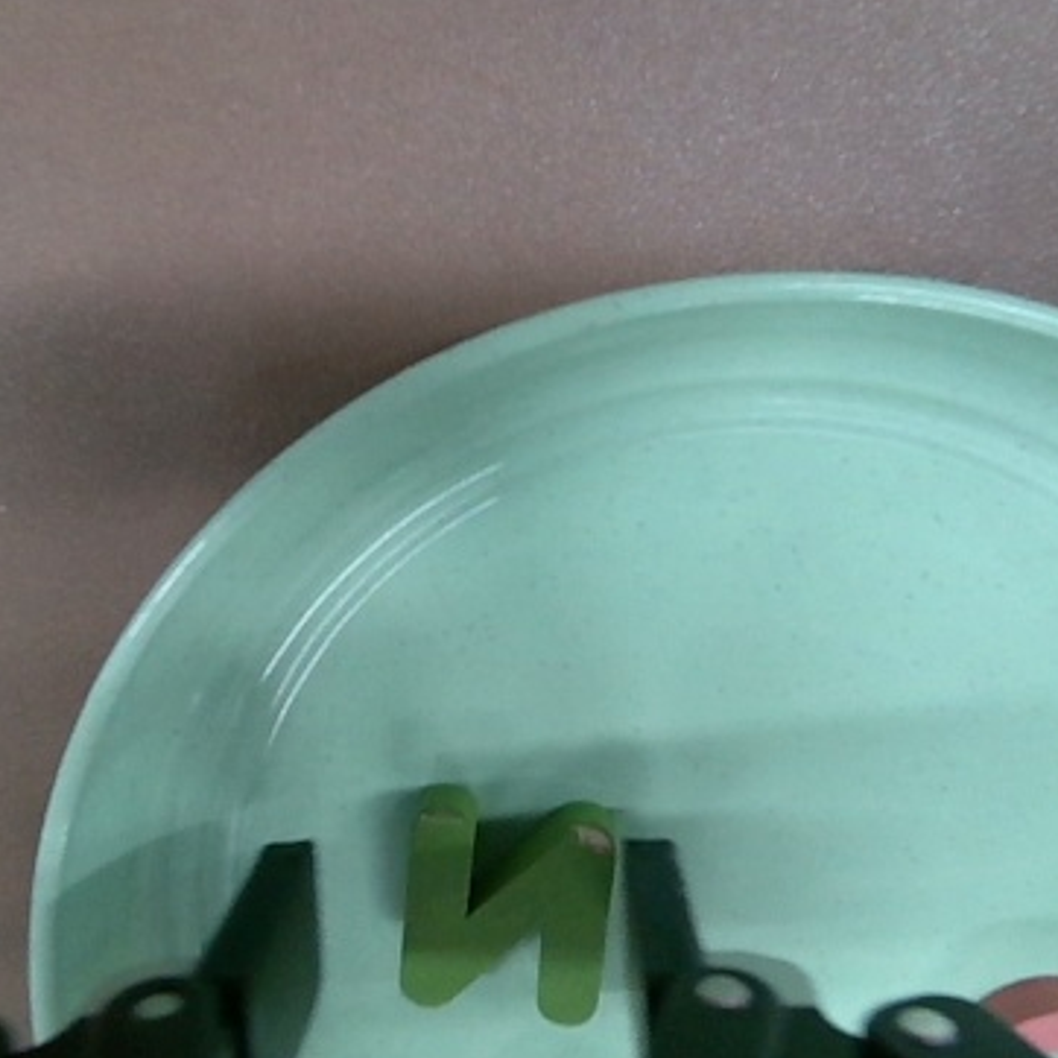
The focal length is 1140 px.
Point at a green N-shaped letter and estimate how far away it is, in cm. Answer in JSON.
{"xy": [550, 889], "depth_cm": 15.7}
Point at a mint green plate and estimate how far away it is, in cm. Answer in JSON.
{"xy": [998, 656], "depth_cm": 15.9}
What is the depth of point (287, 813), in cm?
16.8
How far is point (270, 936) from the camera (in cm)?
13.2
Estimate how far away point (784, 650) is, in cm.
16.1
